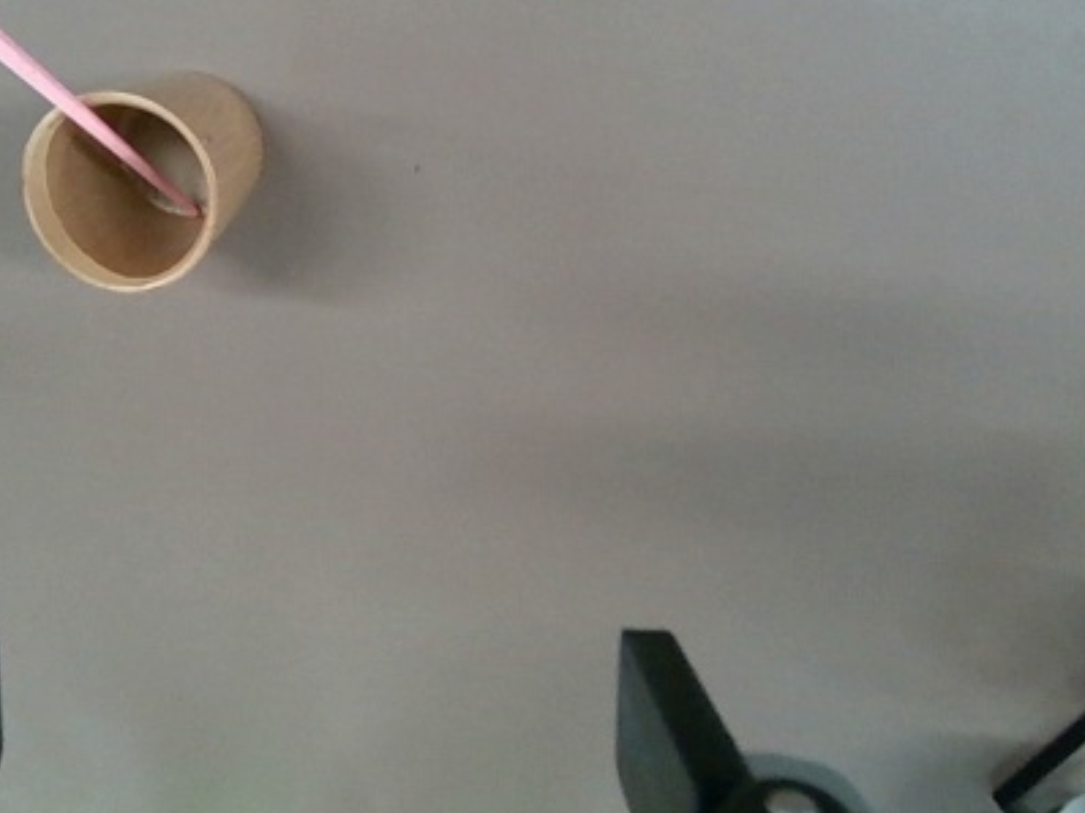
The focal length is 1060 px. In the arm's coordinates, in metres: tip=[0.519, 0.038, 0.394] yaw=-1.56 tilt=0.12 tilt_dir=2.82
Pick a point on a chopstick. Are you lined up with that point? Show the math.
Chopstick: at (61, 102)
Going straight down, the gripper lands at: (389, 212)
Gap right in the image ≈ -0.119 m
Gap up in the image ≈ 0.068 m
Image right, in the arm's axes = (cos(yaw), sin(yaw)) = (cos(-1.56), sin(-1.56)) = (0.011, -1.000)
Image up, in the arm's axes = (-sin(yaw), cos(yaw)) = (1.000, 0.011)
Move = gap right * image right + gap up * image up = -0.119 * (0.011, -1.000) + 0.068 * (1.000, 0.011) = (0.067, 0.120) m
Target = tip + move = (0.519, 0.038) + (0.067, 0.120) = (0.586, 0.158) m
Distance to move = sqrt(0.067^2 + 0.120^2) = 0.137 m
Lined up (within 0.02 m)? 0.137 >= 0.02, so no
